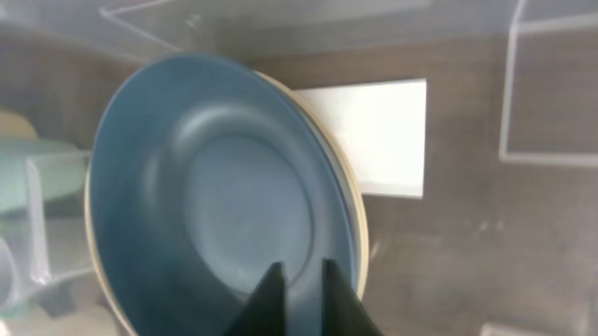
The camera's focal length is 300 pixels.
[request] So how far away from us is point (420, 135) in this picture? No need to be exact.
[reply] Maybe 19 centimetres.
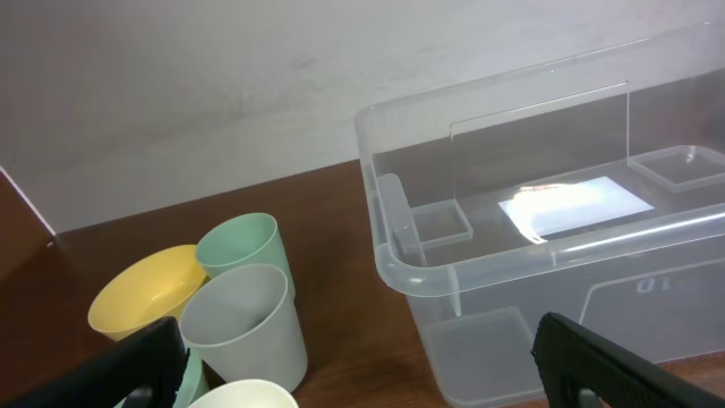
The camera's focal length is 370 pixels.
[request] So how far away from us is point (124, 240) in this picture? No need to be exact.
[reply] Maybe 57 centimetres.
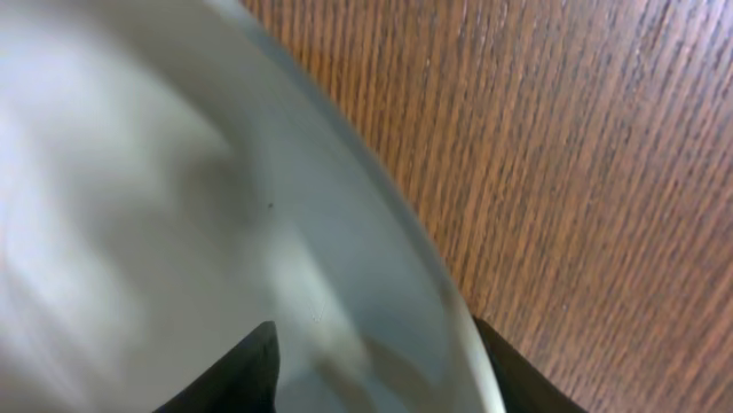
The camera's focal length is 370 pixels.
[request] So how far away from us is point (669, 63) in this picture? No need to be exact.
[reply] Maybe 7 centimetres.
